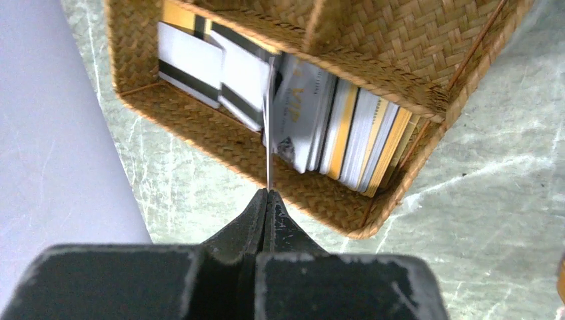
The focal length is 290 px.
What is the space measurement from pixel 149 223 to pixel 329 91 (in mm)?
392

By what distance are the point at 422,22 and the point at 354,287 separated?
199mm

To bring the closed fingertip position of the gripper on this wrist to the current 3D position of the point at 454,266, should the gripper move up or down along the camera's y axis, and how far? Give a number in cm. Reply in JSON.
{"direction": "down", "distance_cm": 7.3}

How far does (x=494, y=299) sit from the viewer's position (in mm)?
242

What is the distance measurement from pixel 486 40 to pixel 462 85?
0.044 m

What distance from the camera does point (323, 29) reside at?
0.544 ft

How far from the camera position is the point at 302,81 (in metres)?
0.207

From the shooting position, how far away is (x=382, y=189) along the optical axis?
0.226 m

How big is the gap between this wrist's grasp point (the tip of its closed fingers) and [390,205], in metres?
0.080

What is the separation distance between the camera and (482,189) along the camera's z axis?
0.208 meters

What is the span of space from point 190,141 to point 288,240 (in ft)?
0.587

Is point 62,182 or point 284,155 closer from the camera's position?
point 284,155

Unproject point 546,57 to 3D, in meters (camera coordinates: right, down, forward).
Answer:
(0.151, -0.059, 0.163)

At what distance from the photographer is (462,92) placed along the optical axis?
13.6 centimetres

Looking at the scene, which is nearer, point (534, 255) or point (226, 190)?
point (534, 255)

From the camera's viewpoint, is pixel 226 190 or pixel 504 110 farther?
pixel 226 190

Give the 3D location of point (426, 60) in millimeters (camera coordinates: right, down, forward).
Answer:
(96, -67, 189)

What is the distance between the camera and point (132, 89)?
0.890 ft

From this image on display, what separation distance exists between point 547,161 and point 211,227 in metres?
0.346

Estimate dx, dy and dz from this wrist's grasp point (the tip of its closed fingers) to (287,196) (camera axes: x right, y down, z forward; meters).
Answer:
(0.010, 0.009, 0.068)

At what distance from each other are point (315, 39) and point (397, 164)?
109 millimetres

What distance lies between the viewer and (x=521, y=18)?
11.6 centimetres

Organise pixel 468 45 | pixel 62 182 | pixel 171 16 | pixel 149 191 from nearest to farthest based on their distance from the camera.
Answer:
pixel 468 45 < pixel 171 16 < pixel 62 182 < pixel 149 191

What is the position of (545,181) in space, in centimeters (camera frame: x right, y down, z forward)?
(17.5, 1.3, 18.8)

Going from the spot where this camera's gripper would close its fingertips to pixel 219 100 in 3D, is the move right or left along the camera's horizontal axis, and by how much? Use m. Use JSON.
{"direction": "left", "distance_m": 0.052}

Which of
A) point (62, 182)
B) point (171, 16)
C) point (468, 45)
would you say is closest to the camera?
point (468, 45)

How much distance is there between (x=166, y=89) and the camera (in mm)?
299
